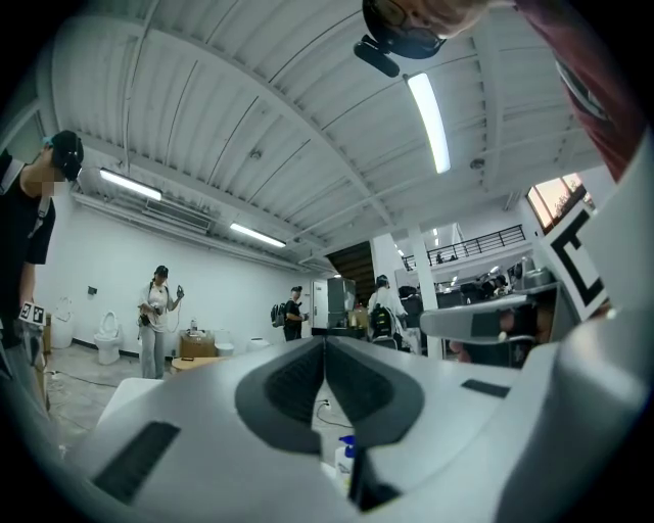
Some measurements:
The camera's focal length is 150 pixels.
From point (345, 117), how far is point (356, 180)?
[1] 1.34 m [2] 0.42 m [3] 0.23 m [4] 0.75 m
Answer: 4
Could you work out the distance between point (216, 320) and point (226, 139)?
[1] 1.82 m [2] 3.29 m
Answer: 2
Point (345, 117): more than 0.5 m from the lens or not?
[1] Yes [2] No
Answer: 1
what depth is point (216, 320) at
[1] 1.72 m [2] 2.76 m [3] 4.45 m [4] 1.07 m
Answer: 2
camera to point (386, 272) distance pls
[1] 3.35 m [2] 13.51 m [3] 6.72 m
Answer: 1
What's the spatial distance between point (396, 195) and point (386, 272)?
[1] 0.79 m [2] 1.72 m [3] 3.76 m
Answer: 2
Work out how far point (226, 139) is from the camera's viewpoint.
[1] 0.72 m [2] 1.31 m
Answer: 2
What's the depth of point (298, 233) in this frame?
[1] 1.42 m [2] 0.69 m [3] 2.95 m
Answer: 3
